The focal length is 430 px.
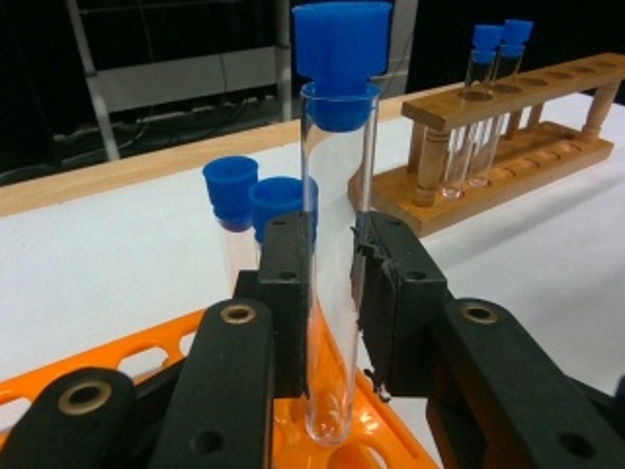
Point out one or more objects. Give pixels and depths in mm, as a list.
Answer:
- blue cap [291,200]: 108 mm

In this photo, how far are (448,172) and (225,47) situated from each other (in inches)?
76.53

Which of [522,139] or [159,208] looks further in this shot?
[522,139]

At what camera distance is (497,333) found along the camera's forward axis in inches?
2.68

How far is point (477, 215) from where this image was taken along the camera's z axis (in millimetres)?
320

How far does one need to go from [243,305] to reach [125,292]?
204 mm

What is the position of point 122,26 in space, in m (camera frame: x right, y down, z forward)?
(-0.754, -0.823, 1.636)

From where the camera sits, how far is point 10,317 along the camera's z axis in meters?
0.228

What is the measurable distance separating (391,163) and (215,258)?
0.632 ft

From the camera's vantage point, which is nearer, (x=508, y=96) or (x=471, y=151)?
(x=508, y=96)

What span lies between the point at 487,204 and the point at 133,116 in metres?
2.031

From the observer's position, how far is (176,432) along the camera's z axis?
0.158 ft

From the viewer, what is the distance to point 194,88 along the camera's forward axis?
1.687 meters

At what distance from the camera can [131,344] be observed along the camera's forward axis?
15.4 centimetres

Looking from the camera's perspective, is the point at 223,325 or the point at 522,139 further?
the point at 522,139

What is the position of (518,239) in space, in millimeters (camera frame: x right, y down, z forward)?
(141, 3, 297)

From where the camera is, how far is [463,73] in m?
1.364

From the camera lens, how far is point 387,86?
263.3 cm
